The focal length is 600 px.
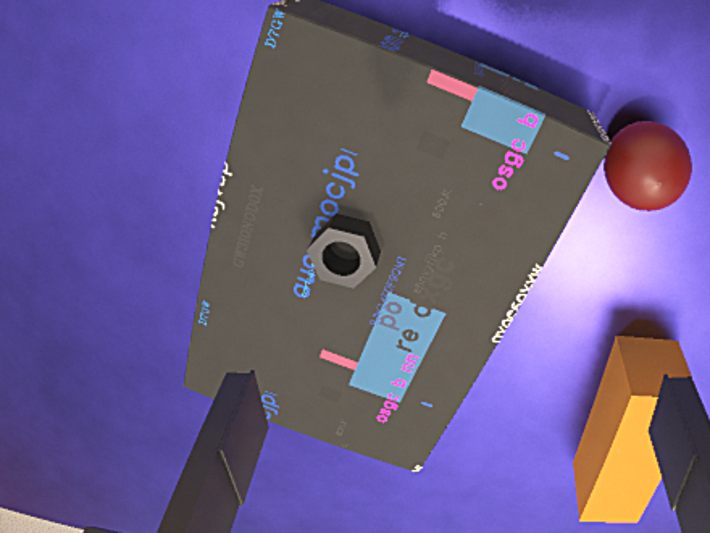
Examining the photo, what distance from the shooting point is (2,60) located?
0.295m

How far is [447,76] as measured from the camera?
21.3cm

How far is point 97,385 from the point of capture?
1.370 ft

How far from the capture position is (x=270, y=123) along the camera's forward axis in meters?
0.237

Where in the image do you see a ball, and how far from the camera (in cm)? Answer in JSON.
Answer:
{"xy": [647, 165], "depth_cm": 21.8}

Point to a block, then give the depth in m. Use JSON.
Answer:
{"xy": [620, 432], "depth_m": 0.281}

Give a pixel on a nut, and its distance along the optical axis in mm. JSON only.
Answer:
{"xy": [341, 265], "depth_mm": 258}

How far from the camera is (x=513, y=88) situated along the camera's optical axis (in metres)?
0.230

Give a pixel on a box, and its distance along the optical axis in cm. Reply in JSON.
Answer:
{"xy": [431, 202], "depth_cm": 24.1}

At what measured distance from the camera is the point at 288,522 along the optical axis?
461 millimetres

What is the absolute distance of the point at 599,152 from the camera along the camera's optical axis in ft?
0.705

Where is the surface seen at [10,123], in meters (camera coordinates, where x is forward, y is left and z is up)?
(0.315, 0.210, 0.081)

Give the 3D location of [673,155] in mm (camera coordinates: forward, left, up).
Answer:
(216, -128, 44)

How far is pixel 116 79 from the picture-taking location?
0.942 feet
